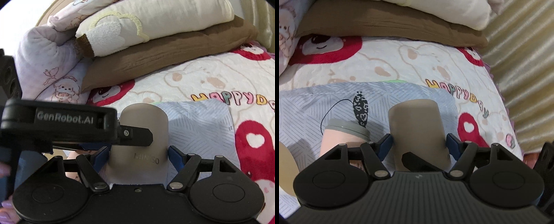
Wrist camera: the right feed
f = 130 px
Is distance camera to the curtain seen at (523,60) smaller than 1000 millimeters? yep
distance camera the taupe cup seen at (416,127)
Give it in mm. about 135 millimeters
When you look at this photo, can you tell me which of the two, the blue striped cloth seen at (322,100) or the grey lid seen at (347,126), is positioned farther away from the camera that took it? the blue striped cloth
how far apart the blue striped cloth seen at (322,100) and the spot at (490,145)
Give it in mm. about 439 millimeters
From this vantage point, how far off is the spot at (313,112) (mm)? about 150 millimeters
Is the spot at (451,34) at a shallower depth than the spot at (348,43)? nope
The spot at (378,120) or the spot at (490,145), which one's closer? the spot at (378,120)
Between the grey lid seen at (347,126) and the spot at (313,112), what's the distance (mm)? about 94 millimeters
